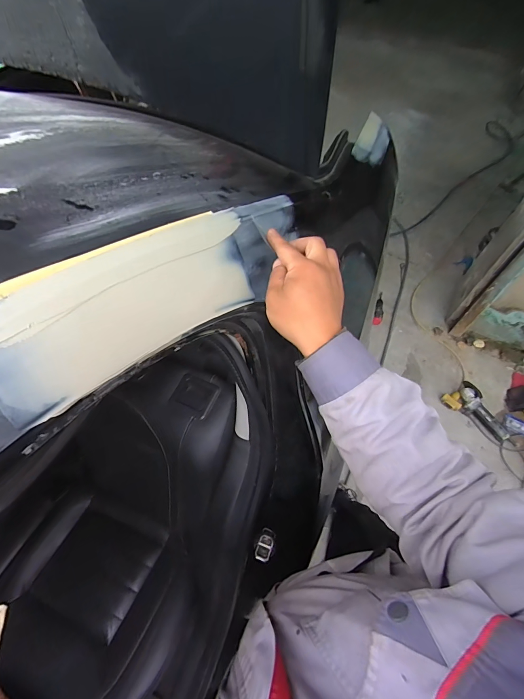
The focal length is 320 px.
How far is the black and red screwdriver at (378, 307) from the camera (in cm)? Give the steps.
Edges: (381, 292), (375, 325)
True span parallel to the image plane ≈ 17.4 cm
Span in pixels = √((381 − 375)² + (325 − 292)²) = 34 px
Depth = focal length × true span ÷ span in pixels = 320 × 17.4 ÷ 34 = 163.8 cm
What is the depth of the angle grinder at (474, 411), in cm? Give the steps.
Edges: (445, 393), (509, 439)
True span parallel to the image plane ≈ 34.2 cm
Span in pixels = √((509 − 445)² + (439 − 393)²) = 79 px
Depth = focal length × true span ÷ span in pixels = 320 × 34.2 ÷ 79 = 138.5 cm
